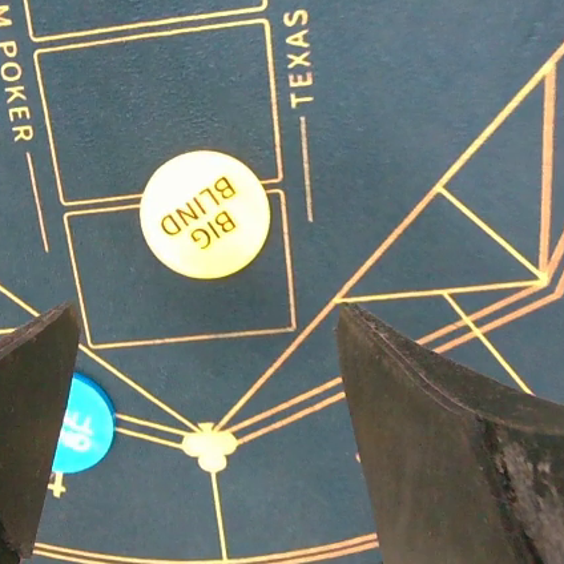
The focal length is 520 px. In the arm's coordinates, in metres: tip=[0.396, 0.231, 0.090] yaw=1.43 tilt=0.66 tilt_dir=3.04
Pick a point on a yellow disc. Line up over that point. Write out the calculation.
Yellow disc: pixel (205, 204)
Spot straight below the gripper: (217, 265)
Gap right in the picture ≈ -0.004 m
Gap up in the picture ≈ 0.025 m
Picture right, in the arm's axes = (cos(yaw), sin(yaw)) = (cos(1.43), sin(1.43)) = (0.140, 0.990)
Picture up, in the arm's axes = (-sin(yaw), cos(yaw)) = (-0.990, 0.140)
Move = gap right × picture right + gap up × picture up = -0.004 × (0.140, 0.990) + 0.025 × (-0.990, 0.140) = (-0.025, 0.000) m
New position = tip + move = (0.396, 0.231) + (-0.025, 0.000) = (0.371, 0.231) m
Length of the move = √((-0.025)² + 0.000²) = 0.025 m
Lined up before moving (within 0.02 m)? 0.025 ≥ 0.02, so no
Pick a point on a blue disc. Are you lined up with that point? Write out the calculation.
Blue disc: pixel (87, 431)
Spot straight below the gripper: (217, 265)
Gap right in the picture ≈ -0.060 m
Gap up in the picture ≈ -0.076 m
Picture right, in the arm's axes = (cos(yaw), sin(yaw)) = (cos(1.43), sin(1.43)) = (0.140, 0.990)
Picture up, in the arm's axes = (-sin(yaw), cos(yaw)) = (-0.990, 0.140)
Move = gap right × picture right + gap up × picture up = -0.060 × (0.140, 0.990) + (-0.076) × (-0.990, 0.140) = (0.067, -0.070) m
New position = tip + move = (0.396, 0.231) + (0.067, -0.070) = (0.463, 0.161) m
Length of the move = √(0.067² + (-0.070)²) = 0.097 m
Lined up (within 0.02 m)? 0.097 ≥ 0.02, so no
